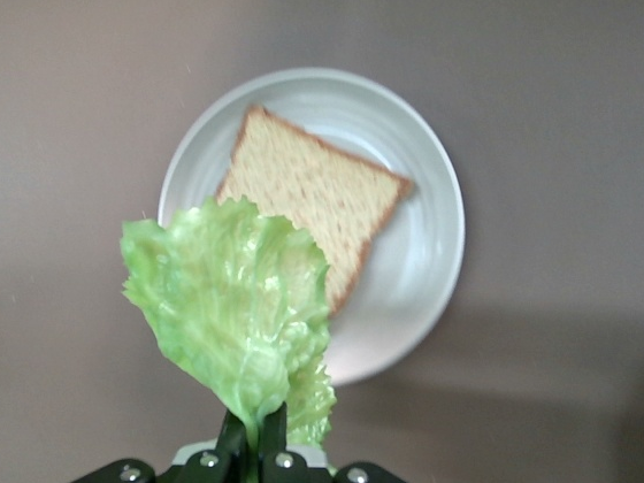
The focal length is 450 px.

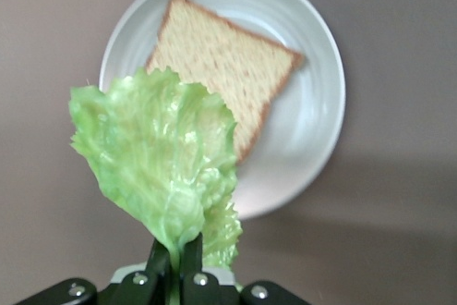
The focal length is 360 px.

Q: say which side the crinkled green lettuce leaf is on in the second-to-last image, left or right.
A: Left
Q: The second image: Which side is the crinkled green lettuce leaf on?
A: Left
